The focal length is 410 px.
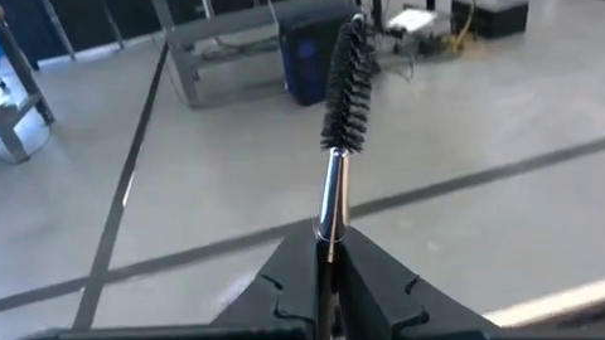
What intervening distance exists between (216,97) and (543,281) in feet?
7.270

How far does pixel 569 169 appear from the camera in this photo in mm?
1622

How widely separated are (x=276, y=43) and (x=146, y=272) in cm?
171.0

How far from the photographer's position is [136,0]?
404.8cm

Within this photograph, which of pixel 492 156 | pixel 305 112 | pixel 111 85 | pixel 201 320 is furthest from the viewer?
pixel 111 85

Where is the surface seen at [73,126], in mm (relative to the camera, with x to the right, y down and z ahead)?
(-1599, -303, 2799)

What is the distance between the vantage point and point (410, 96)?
2.343 m

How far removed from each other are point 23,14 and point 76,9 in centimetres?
48.5

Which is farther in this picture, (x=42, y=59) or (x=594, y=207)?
(x=42, y=59)

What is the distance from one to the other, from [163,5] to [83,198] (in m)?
1.165

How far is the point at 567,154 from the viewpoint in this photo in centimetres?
169.6

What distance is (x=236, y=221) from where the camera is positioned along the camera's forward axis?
168.8cm

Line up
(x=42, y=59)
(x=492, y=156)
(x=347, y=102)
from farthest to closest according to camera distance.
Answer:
(x=42, y=59)
(x=492, y=156)
(x=347, y=102)

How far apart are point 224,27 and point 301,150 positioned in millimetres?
996

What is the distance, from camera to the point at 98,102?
10.148 ft

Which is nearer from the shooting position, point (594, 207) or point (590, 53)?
point (594, 207)

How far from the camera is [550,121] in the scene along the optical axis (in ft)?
6.270

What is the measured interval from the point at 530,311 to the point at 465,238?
1.239 m

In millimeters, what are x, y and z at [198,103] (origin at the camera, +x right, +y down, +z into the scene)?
(-704, -446, 2744)

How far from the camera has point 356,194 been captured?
5.600 feet

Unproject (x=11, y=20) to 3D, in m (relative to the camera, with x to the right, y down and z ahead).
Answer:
(-2.821, -1.449, 3.862)

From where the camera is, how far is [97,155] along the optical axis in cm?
238.3

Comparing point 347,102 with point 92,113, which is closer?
point 347,102
